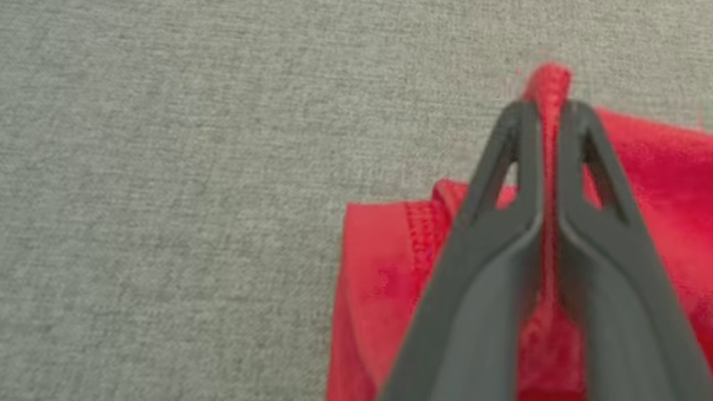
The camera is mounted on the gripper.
Which one is more in the foreground, the point at (149, 249) or the point at (232, 62)?
point at (149, 249)
Tell me the distance from the viewpoint to the point at (47, 347). Answer in cm. Leave out the unit.
15.3
Which one's further back, the point at (325, 248) or the point at (506, 44)?
point at (506, 44)
Calculate the distance from the point at (232, 62) to the point at (563, 26). Answer in cm. Leave out the unit.
9.7
In this image, which is closer: the point at (348, 188) or the point at (563, 26)?
point at (348, 188)
